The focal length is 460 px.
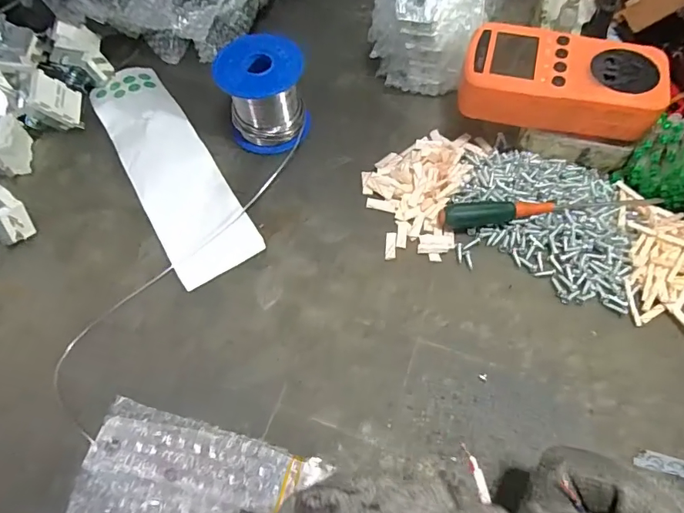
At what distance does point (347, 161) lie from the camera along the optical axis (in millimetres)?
353

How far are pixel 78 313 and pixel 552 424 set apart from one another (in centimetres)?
30.2

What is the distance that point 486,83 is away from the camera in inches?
11.94

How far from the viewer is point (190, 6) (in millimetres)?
359

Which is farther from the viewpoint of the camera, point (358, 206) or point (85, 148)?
point (85, 148)

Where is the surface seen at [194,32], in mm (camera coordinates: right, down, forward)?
(-117, -177, 362)

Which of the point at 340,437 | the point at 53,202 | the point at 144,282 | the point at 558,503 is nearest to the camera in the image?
the point at 558,503

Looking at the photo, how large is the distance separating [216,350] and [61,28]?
12.00 inches

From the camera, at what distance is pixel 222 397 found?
273 millimetres

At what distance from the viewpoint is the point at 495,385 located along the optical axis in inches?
10.71

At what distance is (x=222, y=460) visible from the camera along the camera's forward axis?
0.24 metres

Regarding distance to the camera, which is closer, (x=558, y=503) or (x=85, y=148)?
(x=558, y=503)

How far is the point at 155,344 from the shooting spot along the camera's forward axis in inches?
11.35

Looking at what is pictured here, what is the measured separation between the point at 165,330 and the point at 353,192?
6.36 inches

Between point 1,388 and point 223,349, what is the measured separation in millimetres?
136

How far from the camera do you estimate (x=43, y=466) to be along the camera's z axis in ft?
0.83

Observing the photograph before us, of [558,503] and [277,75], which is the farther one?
[277,75]

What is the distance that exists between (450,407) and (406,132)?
213mm

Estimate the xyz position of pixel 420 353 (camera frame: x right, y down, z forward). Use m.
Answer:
(0.048, 0.060, 0.282)

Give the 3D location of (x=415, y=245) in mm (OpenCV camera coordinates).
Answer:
(51, -8, 315)

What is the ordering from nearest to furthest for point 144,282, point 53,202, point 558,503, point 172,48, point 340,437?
point 558,503 < point 340,437 < point 144,282 < point 53,202 < point 172,48

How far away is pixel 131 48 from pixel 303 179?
0.22 metres

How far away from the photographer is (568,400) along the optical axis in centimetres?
26.6
